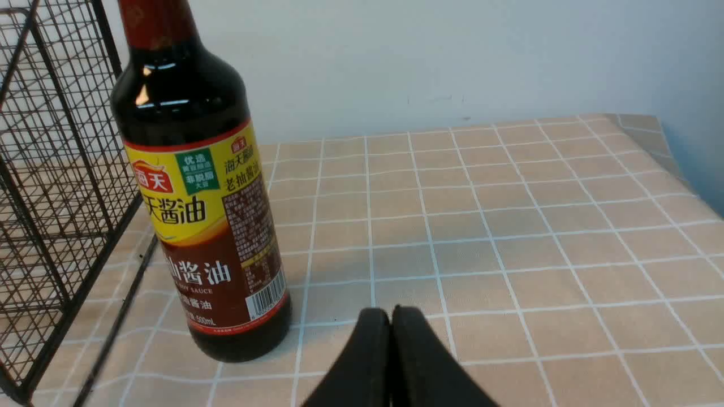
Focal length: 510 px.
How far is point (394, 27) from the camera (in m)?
0.575
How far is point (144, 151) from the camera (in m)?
0.229
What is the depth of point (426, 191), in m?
0.504
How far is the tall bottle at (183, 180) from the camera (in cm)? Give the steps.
Real span ~ 5.8 cm
Endpoints: (142, 195), (258, 154)
Apparent span = sqrt((258 - 142)**2 + (195 - 154)**2) = 123 px
Distance = focal length * real span / apparent span = 510 * 5.8 / 123 = 24.0 cm
